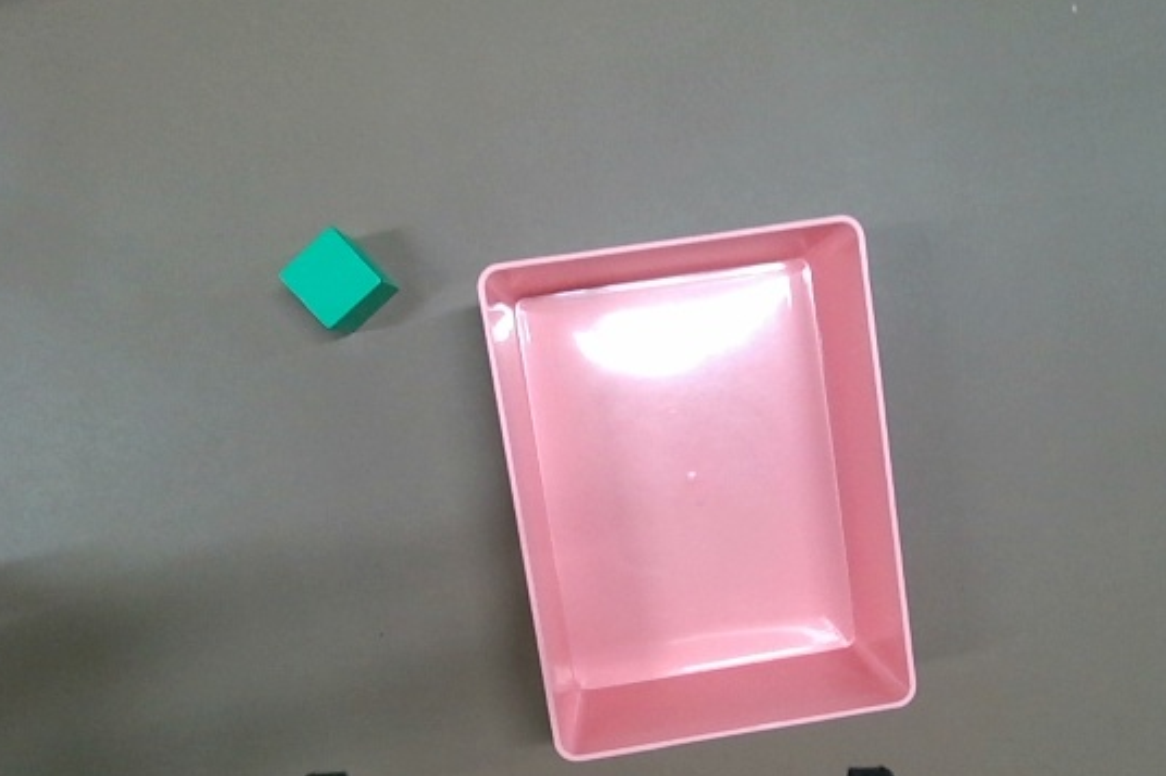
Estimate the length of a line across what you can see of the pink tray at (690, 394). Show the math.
Actual size ≈ 32.4 cm
Edge pixels: (668, 242), (738, 731)
Size in pixels = √((738 - 668)² + (731 - 242)²) = 494 px
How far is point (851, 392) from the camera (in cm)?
57.5
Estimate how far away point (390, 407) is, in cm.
61.2
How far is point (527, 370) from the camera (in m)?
0.612
